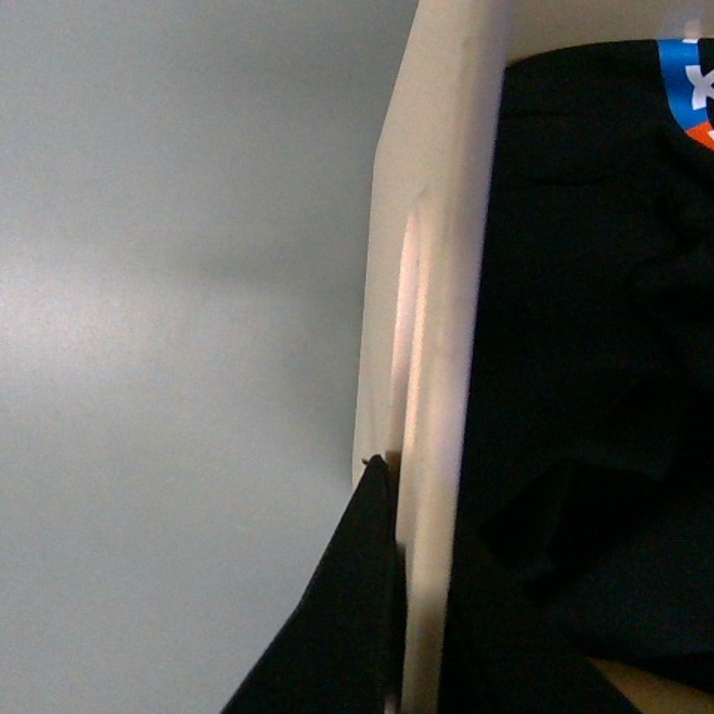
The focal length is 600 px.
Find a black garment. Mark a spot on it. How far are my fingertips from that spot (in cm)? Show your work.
Where the fingertips would meet: at (388, 474), depth ≈ 10.2 cm
Black garment: at (634, 476), depth ≈ 23.6 cm
Forward = object depth − fingertip depth = 23.6 − 10.2 = 13.4 cm
Right of the fingertips ≈ 11.2 cm
Down from the fingertips ≈ 2.6 cm
Total distance = √(forward² + right² + down²) = √(13.4² + 11.2² + 2.6²) = 17.7 cm
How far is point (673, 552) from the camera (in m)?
0.23
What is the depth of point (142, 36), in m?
0.24
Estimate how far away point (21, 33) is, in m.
0.24
